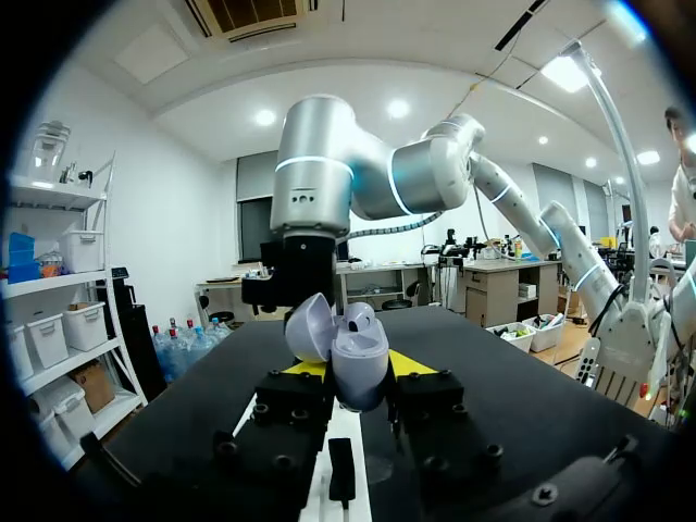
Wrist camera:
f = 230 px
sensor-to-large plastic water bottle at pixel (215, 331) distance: 154.0 cm
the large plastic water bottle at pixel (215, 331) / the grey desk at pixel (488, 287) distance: 221.9 cm
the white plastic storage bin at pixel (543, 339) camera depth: 126.0 cm
